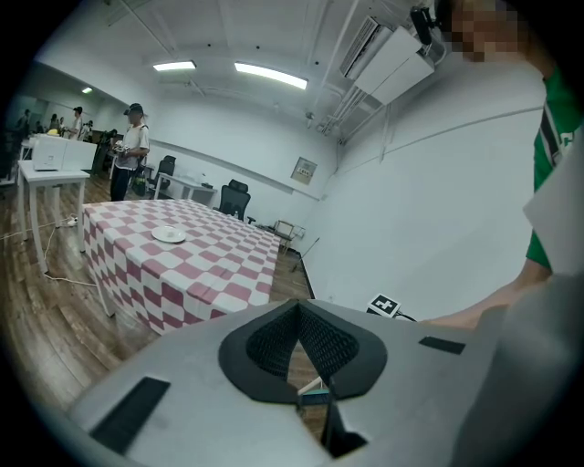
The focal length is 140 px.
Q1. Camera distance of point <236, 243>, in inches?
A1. Roughly 29.8 inches

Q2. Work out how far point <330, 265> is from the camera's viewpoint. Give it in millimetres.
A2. Roughly 1744 millimetres

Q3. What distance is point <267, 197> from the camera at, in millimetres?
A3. Roughly 3099 millimetres

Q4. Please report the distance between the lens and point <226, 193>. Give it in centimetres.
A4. Roughly 208.7 centimetres

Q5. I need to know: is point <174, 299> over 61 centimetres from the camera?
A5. No

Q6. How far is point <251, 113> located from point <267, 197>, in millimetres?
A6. Roughly 2097 millimetres

